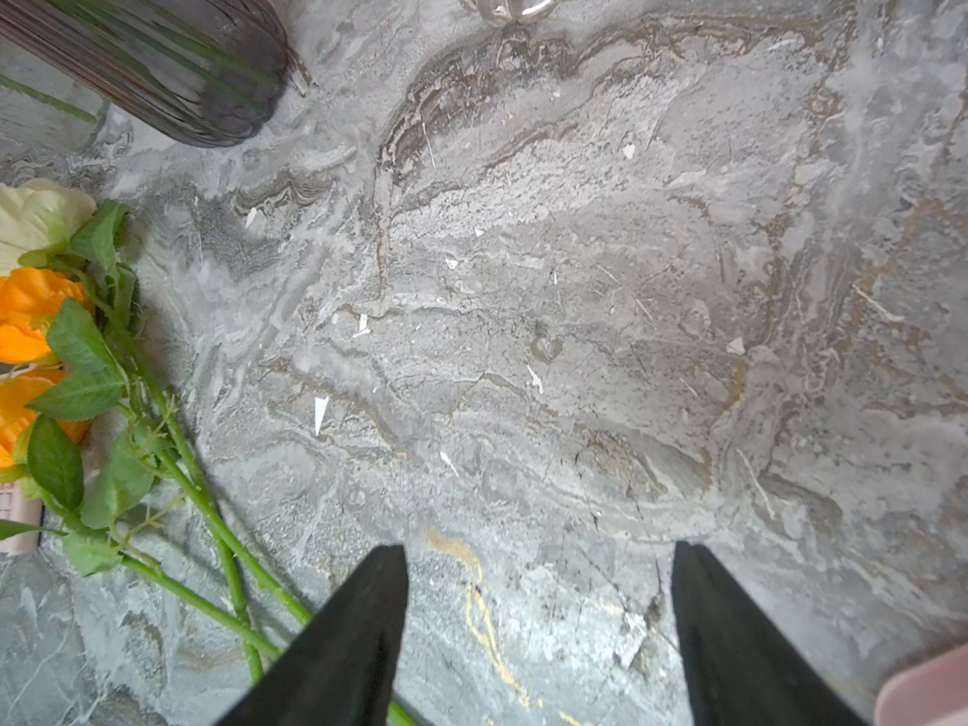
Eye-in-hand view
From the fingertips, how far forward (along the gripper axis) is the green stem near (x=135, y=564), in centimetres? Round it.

11 cm

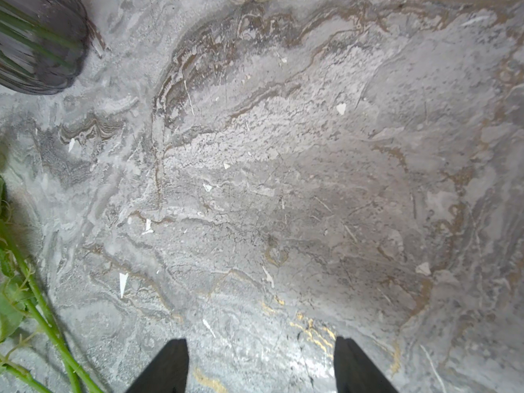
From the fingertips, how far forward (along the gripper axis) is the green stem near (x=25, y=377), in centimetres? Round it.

8 cm

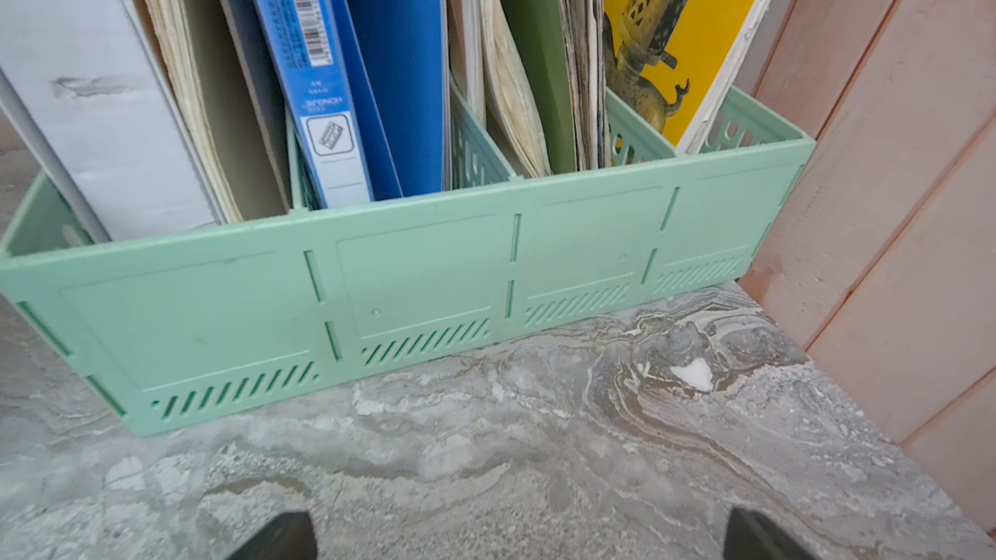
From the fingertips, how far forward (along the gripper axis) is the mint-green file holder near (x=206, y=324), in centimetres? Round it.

8 cm

